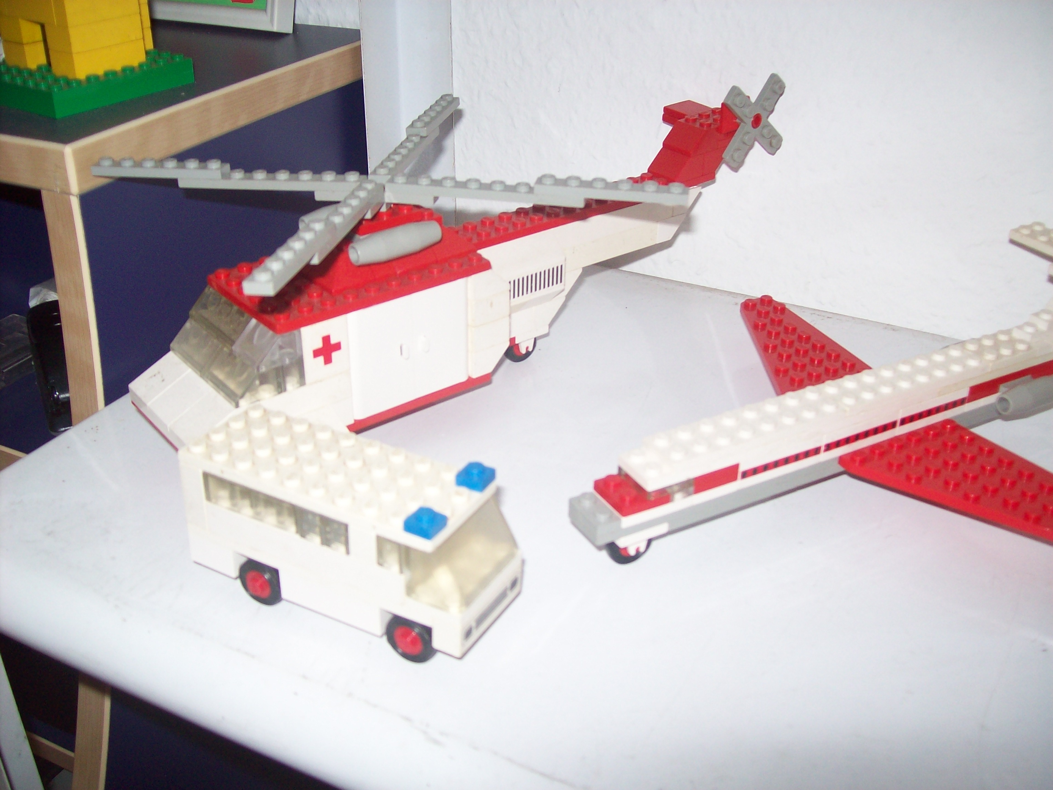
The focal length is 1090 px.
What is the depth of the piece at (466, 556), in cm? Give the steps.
Endpoints: (407, 593), (512, 534)
Real span ≈ 3.0 cm
Span in the image = √((512 − 407)² + (593 − 534)²) = 120 px
Depth = focal length × real span ÷ span in the image = 1090 × 3.0 ÷ 120 = 27.2 cm
